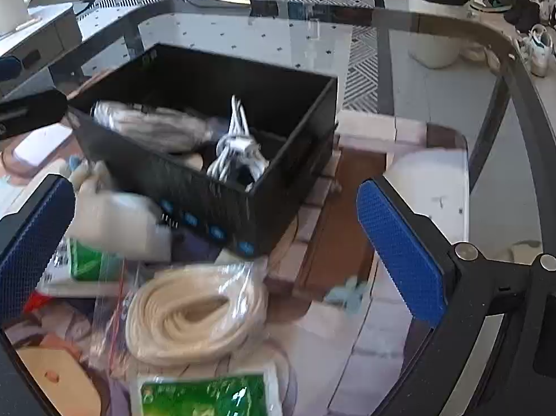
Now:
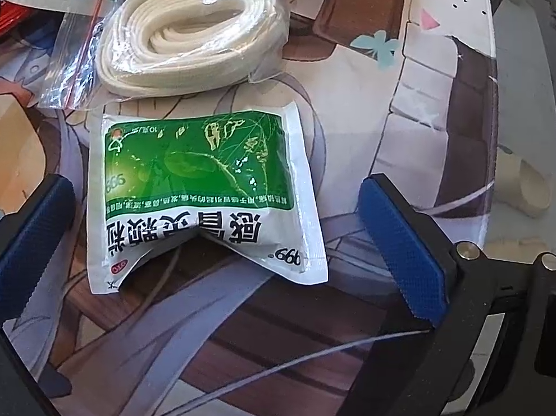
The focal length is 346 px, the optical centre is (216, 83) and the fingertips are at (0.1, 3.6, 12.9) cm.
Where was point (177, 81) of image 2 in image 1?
[186, 358]
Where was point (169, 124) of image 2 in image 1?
[184, 385]
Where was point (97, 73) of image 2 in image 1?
[128, 345]
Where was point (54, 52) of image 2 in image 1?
[93, 322]
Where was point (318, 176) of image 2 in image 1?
[288, 413]
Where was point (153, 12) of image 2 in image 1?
[162, 304]
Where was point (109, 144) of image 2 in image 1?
[144, 397]
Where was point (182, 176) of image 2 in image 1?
out of view
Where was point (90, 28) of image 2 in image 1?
[118, 303]
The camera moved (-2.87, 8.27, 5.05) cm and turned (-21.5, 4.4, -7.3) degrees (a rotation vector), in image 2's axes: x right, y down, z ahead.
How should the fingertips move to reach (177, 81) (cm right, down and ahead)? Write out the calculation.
Same point in image 1: (186, 358)
Lens distortion: too large to triangulate
Depth by eye ≈ 12.8 cm
Right of the camera = (x - centre x) × depth / focal length = (177 - 216) × 12.8 / 346 = -1.4 cm
Down from the camera = (y - centre y) × depth / focal length = (81 - 83) × 12.8 / 346 = -0.1 cm
Offset = (right, down, depth) - fingertips = (-1.4, -0.1, 12.8) - (0.1, 3.6, 12.9) = (-1.5, -3.7, -0.1) cm
Between the fingers? no
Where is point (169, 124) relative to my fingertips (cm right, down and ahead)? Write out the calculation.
Same point in image 1: (184, 385)
Lens distortion: too large to triangulate
Depth by eye ≈ 12.4 cm
Right of the camera = (x - centre x) × depth / focal length = (169 - 216) × 12.4 / 346 = -1.7 cm
Down from the camera = (y - centre y) × depth / focal length = (124 - 83) × 12.4 / 346 = 1.5 cm
Offset = (right, down, depth) - fingertips = (-1.7, 1.5, 12.4) - (0.1, 3.6, 12.9) = (-1.8, -2.1, -0.5) cm
Between the fingers? no
